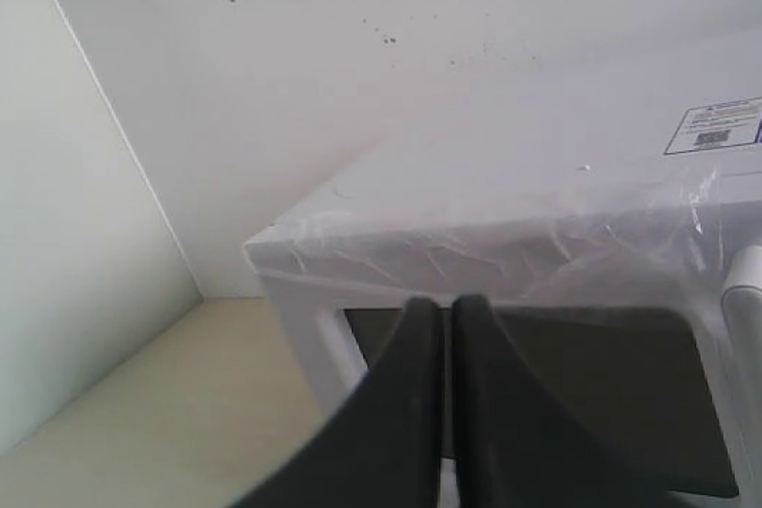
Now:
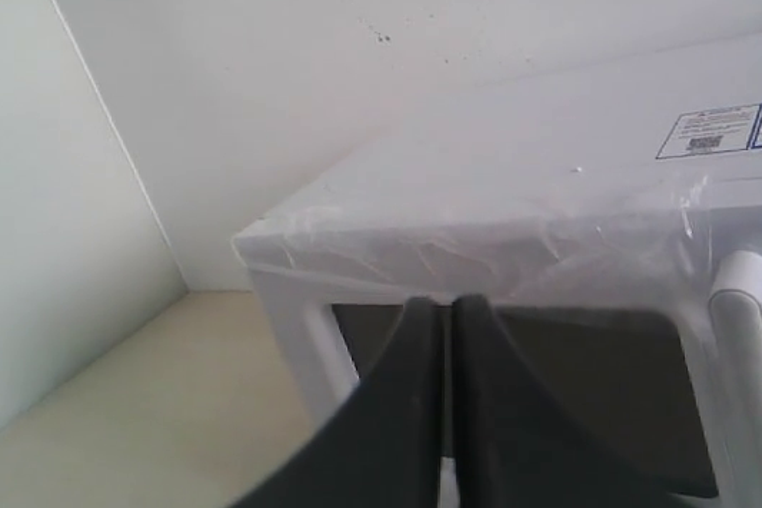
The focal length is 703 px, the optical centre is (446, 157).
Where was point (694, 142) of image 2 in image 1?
[701, 137]
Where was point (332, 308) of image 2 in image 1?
[344, 313]
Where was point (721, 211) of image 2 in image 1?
[731, 206]
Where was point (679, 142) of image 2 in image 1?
[687, 137]
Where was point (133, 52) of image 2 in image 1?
[141, 62]
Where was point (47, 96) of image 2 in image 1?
[58, 108]
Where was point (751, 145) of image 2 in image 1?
[759, 138]
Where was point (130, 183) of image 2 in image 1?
[142, 193]
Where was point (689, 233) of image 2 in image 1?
[699, 230]
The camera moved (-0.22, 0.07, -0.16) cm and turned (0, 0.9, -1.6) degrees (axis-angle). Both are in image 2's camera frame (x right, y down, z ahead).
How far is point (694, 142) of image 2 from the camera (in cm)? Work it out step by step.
Same point in image 1: (701, 137)
Lens distortion: small
Corrected for the turn = (701, 137) rotated by (0, -0.9, 1.6) degrees = (689, 144)
Disparity in x = 689 - 694 = -5 px, too small to triangulate
Depth by eye ≈ 37.0 cm
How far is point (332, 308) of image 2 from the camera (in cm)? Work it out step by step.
Same point in image 1: (344, 313)
Lens distortion: small
Corrected for the turn = (344, 313) rotated by (0, -0.9, 1.6) degrees = (328, 310)
Disparity in x = 328 - 332 = -4 px, too small to triangulate
Depth by eye ≈ 44.8 cm
